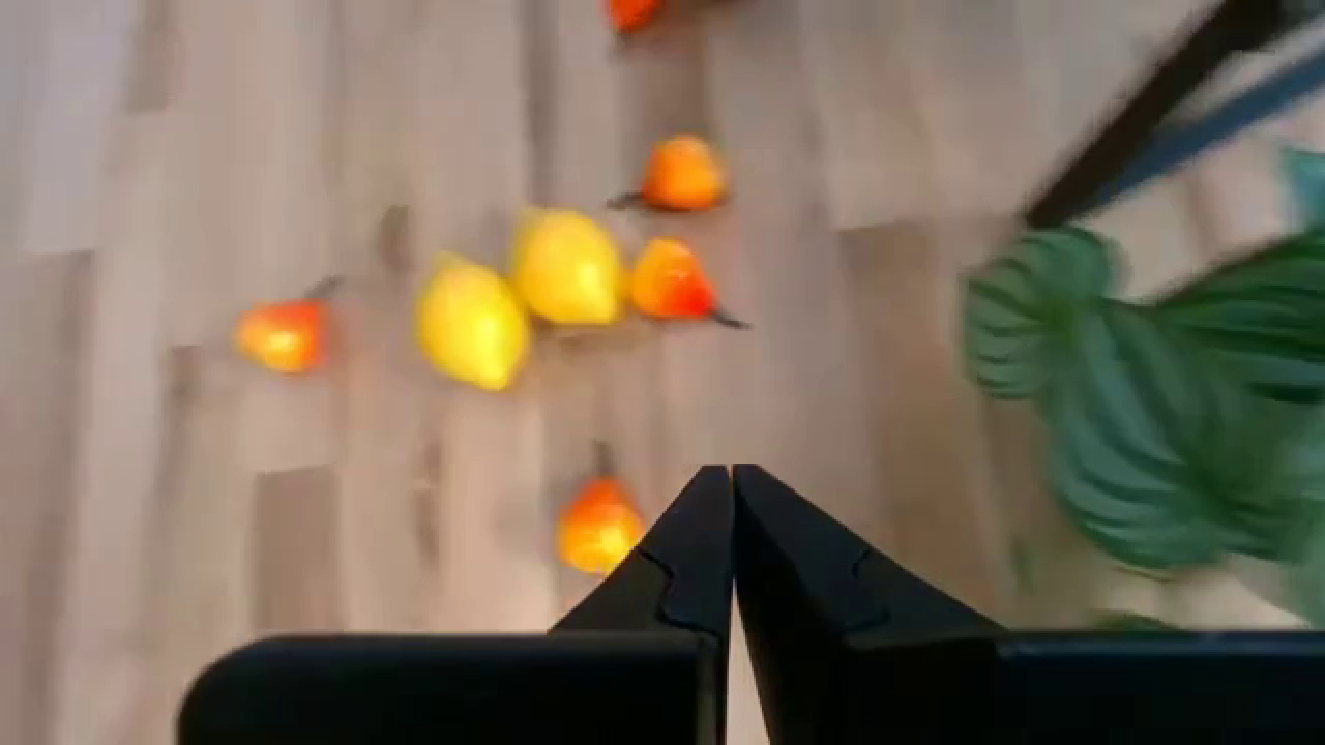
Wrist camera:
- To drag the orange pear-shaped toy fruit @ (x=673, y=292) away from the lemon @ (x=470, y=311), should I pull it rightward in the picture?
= yes
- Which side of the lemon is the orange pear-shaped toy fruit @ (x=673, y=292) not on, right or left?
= left
